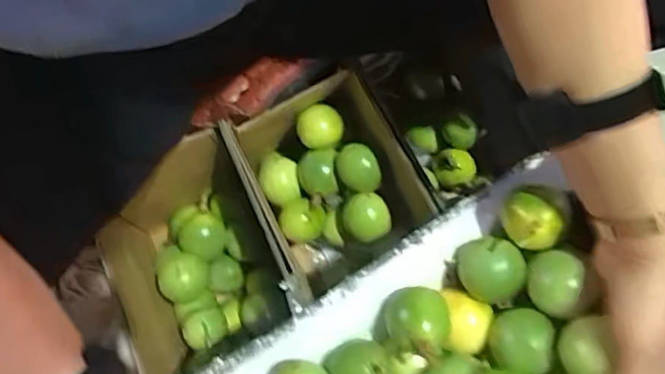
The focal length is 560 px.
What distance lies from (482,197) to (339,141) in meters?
0.17

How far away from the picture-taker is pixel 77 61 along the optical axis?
413mm

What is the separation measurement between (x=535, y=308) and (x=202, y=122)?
32.9cm

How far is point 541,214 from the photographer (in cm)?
40.2

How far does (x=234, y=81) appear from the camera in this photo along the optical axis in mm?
514

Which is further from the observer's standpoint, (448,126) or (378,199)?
(448,126)

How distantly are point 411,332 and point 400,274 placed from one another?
5.9 centimetres

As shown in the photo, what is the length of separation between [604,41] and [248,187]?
30.1 centimetres

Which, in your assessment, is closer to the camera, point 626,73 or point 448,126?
point 626,73

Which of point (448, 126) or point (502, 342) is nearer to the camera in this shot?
point (502, 342)

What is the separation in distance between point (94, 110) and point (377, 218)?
28.4cm

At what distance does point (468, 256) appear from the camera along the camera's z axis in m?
0.42

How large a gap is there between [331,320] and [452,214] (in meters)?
0.13

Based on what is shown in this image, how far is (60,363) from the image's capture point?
292 millimetres

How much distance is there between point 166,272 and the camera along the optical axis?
0.55 m

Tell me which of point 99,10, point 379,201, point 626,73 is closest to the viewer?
point 99,10

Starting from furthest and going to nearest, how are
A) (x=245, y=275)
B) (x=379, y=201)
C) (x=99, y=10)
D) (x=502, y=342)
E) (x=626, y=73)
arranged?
(x=245, y=275), (x=379, y=201), (x=502, y=342), (x=626, y=73), (x=99, y=10)

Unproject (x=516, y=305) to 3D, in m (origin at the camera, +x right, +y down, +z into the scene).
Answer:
(0.138, 0.090, 0.426)

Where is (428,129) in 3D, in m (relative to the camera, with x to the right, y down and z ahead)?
(0.115, -0.070, 0.675)

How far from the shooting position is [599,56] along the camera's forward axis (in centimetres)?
31.5

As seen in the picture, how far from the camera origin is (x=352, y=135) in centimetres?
58.2

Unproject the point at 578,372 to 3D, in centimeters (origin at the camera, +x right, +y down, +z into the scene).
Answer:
(16.6, 12.5, 38.3)

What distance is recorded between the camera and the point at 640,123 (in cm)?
32.6
